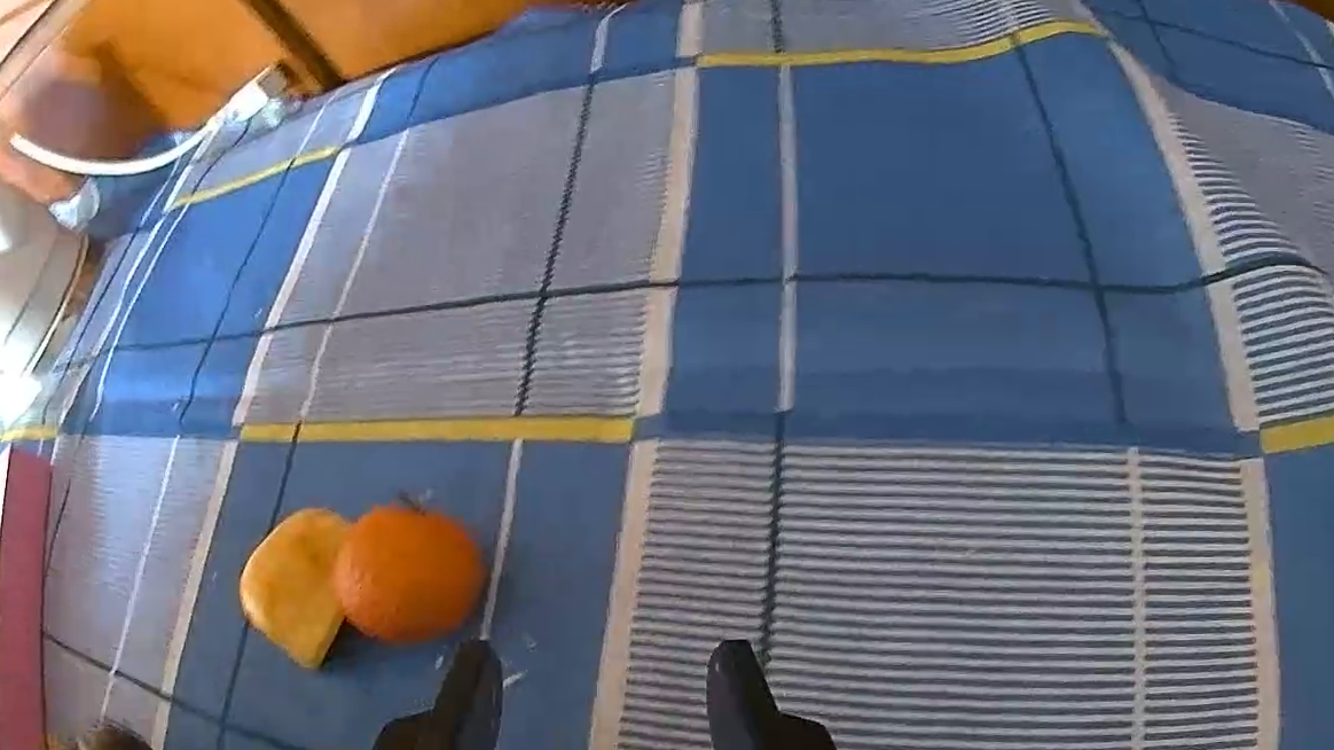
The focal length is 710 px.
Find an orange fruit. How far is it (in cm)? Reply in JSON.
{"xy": [410, 568], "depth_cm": 16.8}
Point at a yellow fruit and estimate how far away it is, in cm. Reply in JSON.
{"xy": [289, 603], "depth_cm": 18.5}
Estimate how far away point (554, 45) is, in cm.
27.3
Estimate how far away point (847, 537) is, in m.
0.16
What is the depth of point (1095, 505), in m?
0.14
